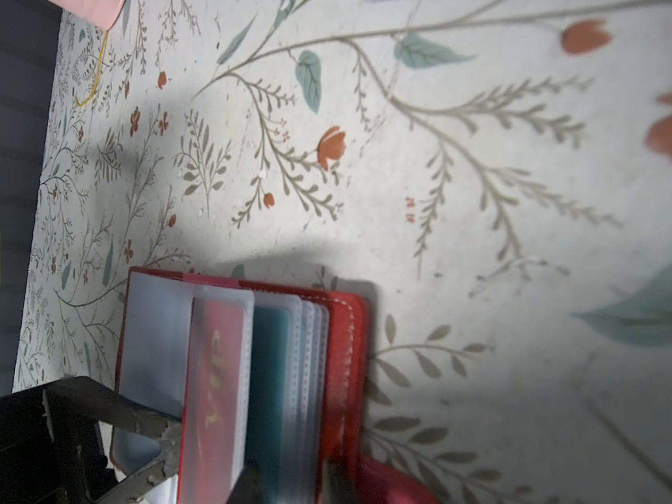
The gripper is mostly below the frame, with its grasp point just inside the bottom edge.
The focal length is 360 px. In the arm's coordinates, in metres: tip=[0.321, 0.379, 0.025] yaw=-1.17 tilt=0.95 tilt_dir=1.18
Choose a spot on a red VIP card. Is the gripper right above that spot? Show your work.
Red VIP card: pixel (215, 417)
Going straight down, the gripper lands at: (299, 484)
Error right in the image ≈ -0.023 m
Error up in the image ≈ 0.014 m
Image right, in the arm's axes = (cos(yaw), sin(yaw)) = (cos(-1.17), sin(-1.17)) = (0.390, -0.921)
Image up, in the arm's axes = (-sin(yaw), cos(yaw)) = (0.921, 0.390)
Move = error right * image right + error up * image up = -0.023 * (0.390, -0.921) + 0.014 * (0.921, 0.390) = (0.004, 0.027) m
Target = tip + move = (0.321, 0.379) + (0.004, 0.027) = (0.325, 0.406) m
Length of the move = sqrt(0.004^2 + 0.027^2) = 0.027 m
Lined up (within 0.02 m)? 0.027 >= 0.02, so no
